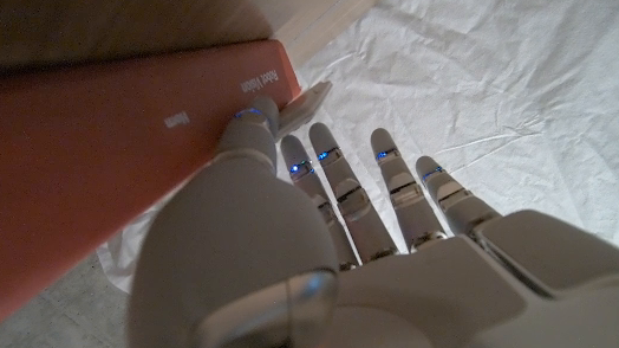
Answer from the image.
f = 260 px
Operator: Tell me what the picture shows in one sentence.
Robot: A pale robotic hand with small blue lights on its fingers is next to a red book with white lettering, with a wrinkled white cloth beyond it.
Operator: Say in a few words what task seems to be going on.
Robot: Reaching for or handling a red book.
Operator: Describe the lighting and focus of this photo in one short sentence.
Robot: The lighting is dim and uneven, and the picture is slightly soft and grainy.
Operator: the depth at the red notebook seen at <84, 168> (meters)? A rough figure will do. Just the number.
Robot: 0.07
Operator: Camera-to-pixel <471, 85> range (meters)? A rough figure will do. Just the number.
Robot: 0.46
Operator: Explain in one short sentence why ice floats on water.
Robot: Ice floats because it is less dense than liquid water.
